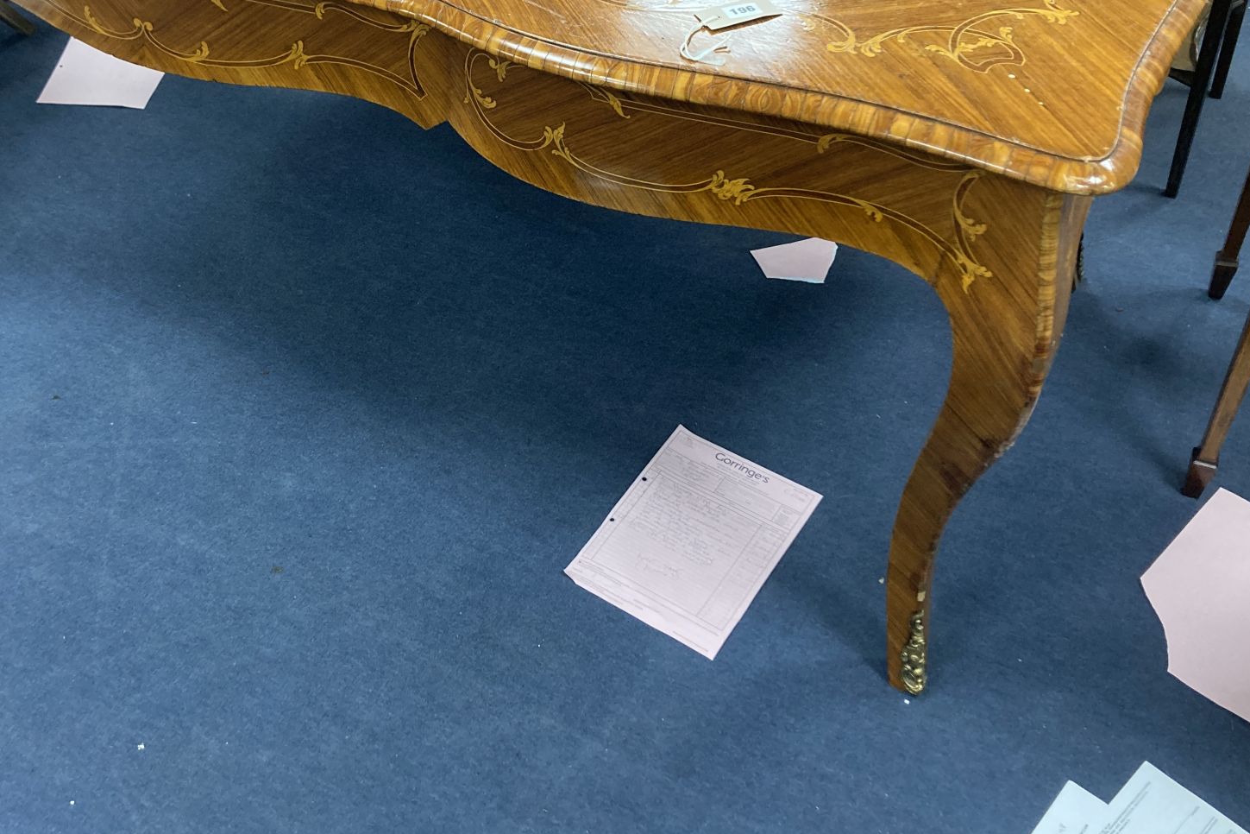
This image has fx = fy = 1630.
the spot at pixel (195, 299) observed depth: 2.4 metres
Distance (the spot at pixel (71, 641), the white paper on floor seen at (692, 540)): 0.8 metres
the white paper on floor seen at (692, 540) camera range: 2.0 metres
